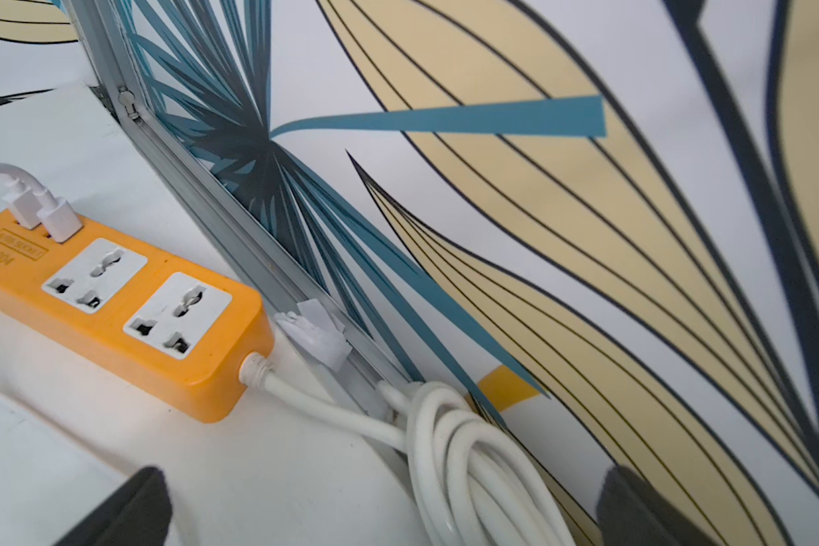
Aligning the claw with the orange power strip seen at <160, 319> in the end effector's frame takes 10.1 cm to the left and 3.4 cm down.
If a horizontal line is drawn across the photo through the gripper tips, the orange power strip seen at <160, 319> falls above it.
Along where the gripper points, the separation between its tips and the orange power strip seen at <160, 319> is 10.0 cm.
